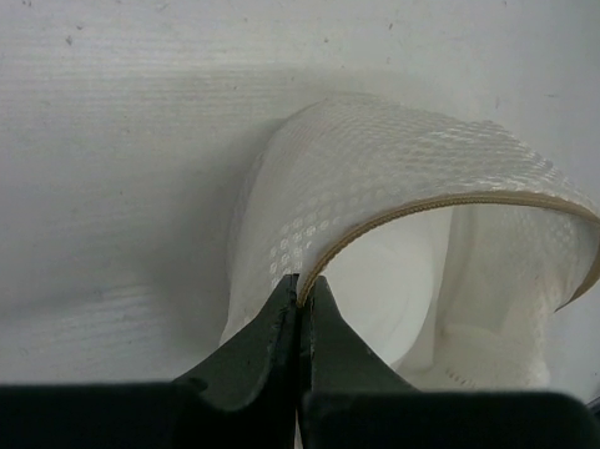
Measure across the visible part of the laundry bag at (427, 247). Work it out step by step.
Actual size ~ 16.1 cm
Edge pixels: (238, 201), (587, 287)
Size in pixels = sqrt((587 - 238)**2 + (287 - 201)**2) = 359 px
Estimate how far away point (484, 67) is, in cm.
31.7
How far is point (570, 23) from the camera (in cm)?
36.4
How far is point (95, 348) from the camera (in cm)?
20.4
